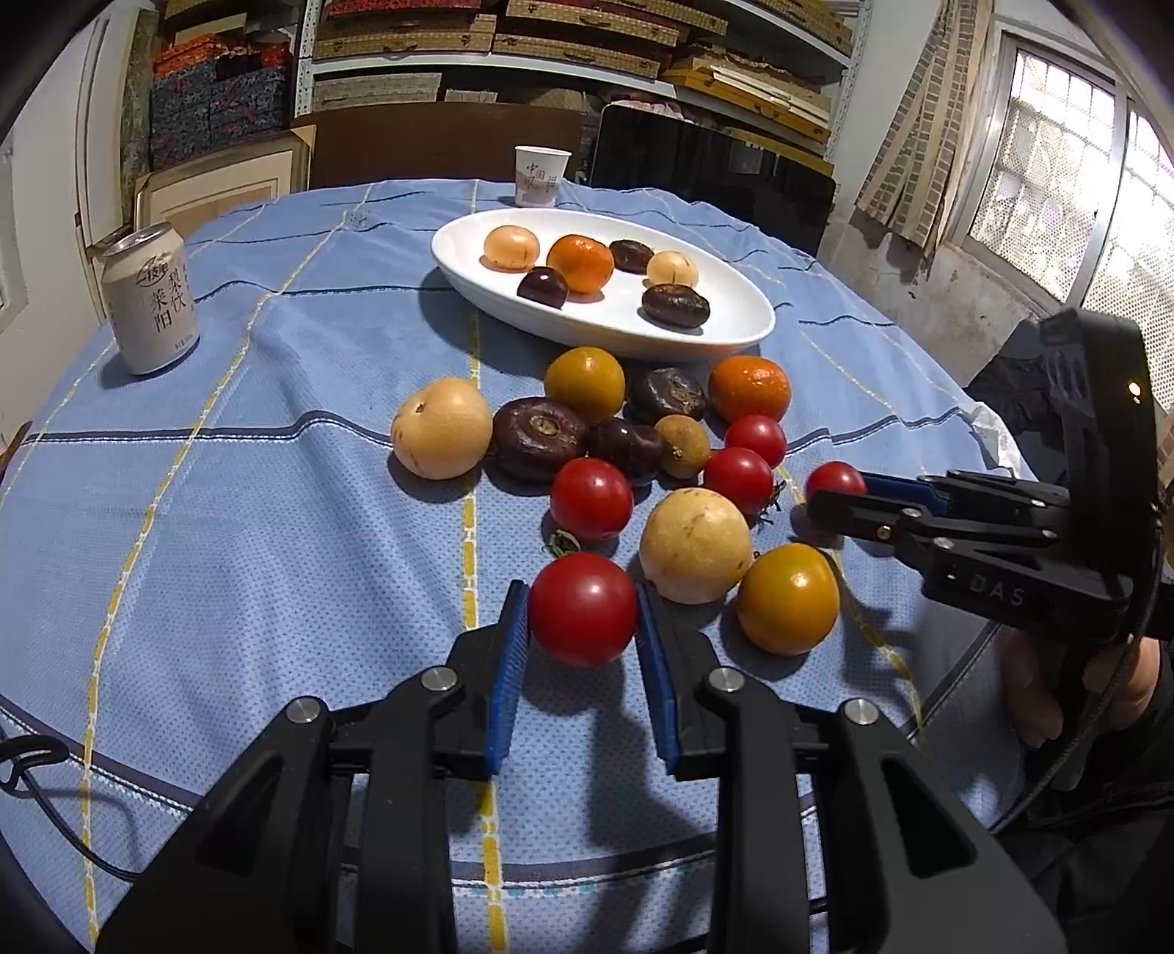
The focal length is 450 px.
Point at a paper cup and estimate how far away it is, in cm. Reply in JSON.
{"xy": [540, 166], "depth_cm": 46.4}
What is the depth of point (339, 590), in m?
0.134
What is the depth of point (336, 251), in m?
0.331
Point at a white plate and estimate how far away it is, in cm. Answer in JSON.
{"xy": [739, 323], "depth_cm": 31.4}
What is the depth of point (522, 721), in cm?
11.7
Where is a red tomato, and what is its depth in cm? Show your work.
Location: (580, 601)
Edges: (582, 552), (582, 666)
Size in the image = 666 - 552 = 114 px
Real size ≈ 3.0 cm
Distance from the camera = focal length * real size / size in the image = 450 * 3.0 / 114 = 11.8 cm
